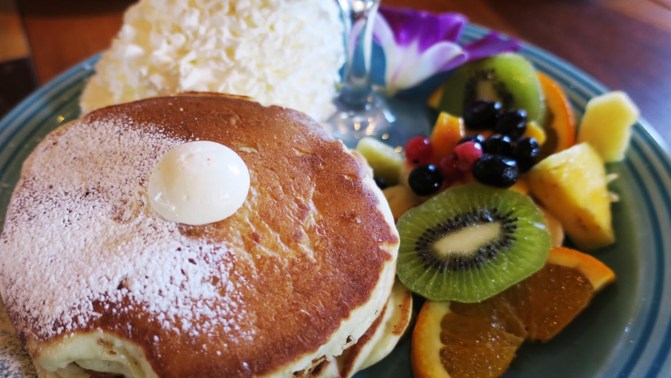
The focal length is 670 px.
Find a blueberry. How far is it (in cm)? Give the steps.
Pixel: (496, 171)
Edge pixels: (473, 167), (518, 174)
Apparent span = √((518 − 473)² + (174 − 167)²) = 46 px
Physical span ≈ 1.6 cm
Depth = focal length × physical span ÷ apparent span = 670 × 1.6 ÷ 46 = 23.3 cm
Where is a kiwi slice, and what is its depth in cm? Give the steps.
Pixel: (470, 242)
Edge pixels: (398, 260), (546, 226)
Apparent span = √((546 − 398)² + (260 − 226)²) = 152 px
Physical span ≈ 5.1 cm
Depth = focal length × physical span ÷ apparent span = 670 × 5.1 ÷ 152 = 22.5 cm
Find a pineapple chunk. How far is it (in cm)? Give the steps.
Pixel: (575, 194)
Edge pixels: (555, 153), (601, 246)
Apparent span = √((601 − 555)² + (246 − 153)²) = 104 px
Physical span ≈ 3.7 cm
Depth = focal length × physical span ÷ apparent span = 670 × 3.7 ÷ 104 = 23.8 cm
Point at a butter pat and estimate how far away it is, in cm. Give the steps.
Pixel: (198, 183)
Edge pixels: (148, 193), (248, 173)
Apparent span = √((248 − 148)² + (193 − 173)²) = 102 px
Physical span ≈ 3.0 cm
Depth = focal length × physical span ÷ apparent span = 670 × 3.0 ÷ 102 = 19.7 cm
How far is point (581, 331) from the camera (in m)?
0.222
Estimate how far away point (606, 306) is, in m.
0.224
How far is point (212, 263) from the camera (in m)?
0.190
